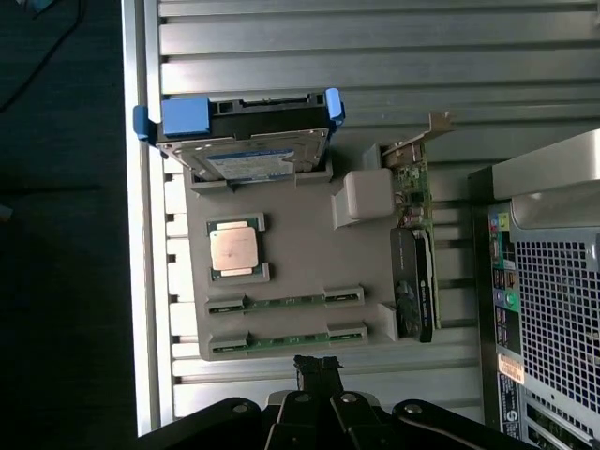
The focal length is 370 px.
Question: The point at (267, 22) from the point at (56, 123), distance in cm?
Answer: 116.4 cm.

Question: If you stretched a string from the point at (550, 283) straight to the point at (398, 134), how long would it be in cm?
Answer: 19.0 cm.

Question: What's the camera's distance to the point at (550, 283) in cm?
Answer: 27.0 cm.

